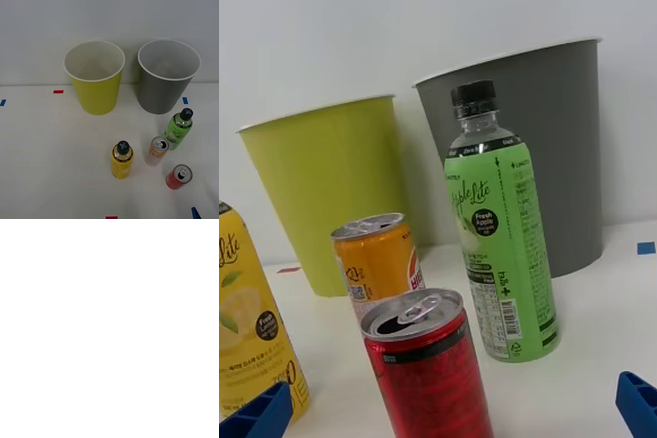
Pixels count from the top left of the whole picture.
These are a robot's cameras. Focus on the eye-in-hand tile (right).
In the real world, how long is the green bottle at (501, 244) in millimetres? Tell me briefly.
Roughly 207 millimetres.

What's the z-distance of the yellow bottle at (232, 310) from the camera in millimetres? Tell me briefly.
Approximately 295 millimetres.

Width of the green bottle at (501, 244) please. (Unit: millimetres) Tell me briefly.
Somewhere near 61 millimetres.

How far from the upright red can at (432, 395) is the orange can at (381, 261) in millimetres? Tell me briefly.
Around 105 millimetres, point to point.

